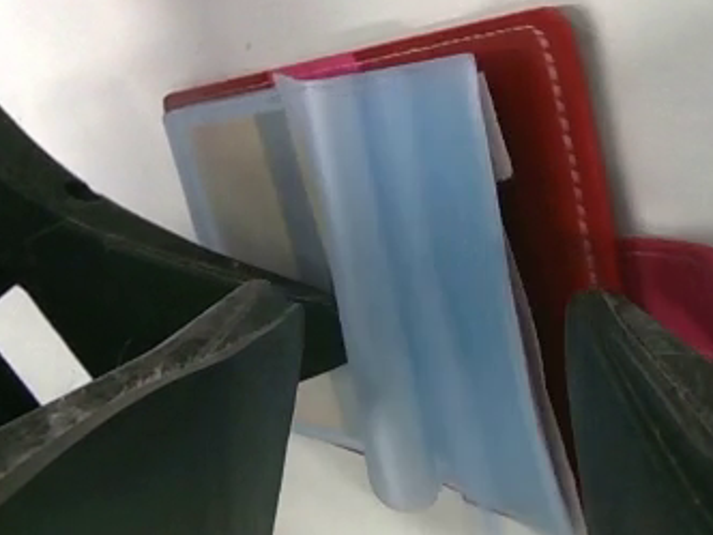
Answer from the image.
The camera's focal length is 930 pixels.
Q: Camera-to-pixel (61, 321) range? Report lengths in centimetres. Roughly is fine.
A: 24 cm.
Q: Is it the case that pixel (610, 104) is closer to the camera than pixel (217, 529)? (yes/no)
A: No.
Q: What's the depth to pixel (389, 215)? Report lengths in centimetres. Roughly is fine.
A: 19 cm.
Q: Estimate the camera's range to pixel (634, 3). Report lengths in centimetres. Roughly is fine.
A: 14 cm.
